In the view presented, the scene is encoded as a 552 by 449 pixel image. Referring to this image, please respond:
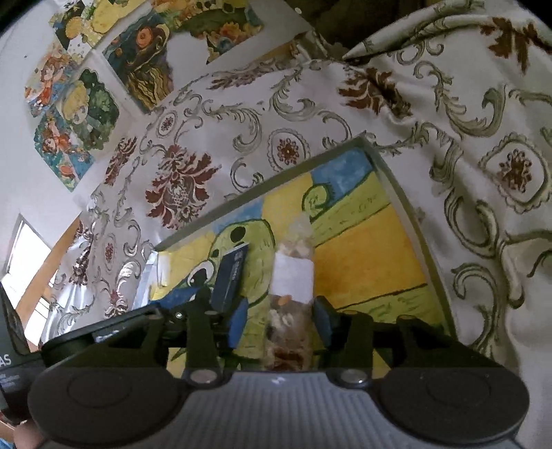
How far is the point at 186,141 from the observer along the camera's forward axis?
435 mm

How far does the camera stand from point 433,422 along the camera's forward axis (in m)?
0.04

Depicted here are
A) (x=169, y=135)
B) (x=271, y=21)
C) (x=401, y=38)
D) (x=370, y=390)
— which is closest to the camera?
(x=370, y=390)

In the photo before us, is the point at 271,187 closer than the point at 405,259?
No

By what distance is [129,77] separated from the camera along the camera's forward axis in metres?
0.67

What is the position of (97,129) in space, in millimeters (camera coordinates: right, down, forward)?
(-725, -439, 758)

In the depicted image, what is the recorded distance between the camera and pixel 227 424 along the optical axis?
41 mm

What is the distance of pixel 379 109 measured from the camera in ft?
0.99

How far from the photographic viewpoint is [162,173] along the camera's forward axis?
0.44 m

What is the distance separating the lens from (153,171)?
0.45m

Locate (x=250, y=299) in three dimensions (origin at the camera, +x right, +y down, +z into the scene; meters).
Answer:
(-0.028, 0.059, 0.247)

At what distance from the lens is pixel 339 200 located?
254 millimetres

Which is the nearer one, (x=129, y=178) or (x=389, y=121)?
(x=389, y=121)

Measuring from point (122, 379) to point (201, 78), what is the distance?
2.201ft

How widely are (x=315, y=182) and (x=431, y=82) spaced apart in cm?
20.7

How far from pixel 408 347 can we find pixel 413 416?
0.093ft

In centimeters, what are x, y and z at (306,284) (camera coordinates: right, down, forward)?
(1.4, 2.3, 13.1)

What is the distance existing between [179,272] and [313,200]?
216 mm

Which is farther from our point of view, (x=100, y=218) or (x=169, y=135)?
(x=100, y=218)

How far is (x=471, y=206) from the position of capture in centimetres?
14.5

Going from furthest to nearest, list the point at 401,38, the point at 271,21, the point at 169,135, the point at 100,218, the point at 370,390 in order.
the point at 271,21
the point at 100,218
the point at 169,135
the point at 401,38
the point at 370,390

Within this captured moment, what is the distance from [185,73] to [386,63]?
0.69 meters

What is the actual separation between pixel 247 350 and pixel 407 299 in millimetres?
140
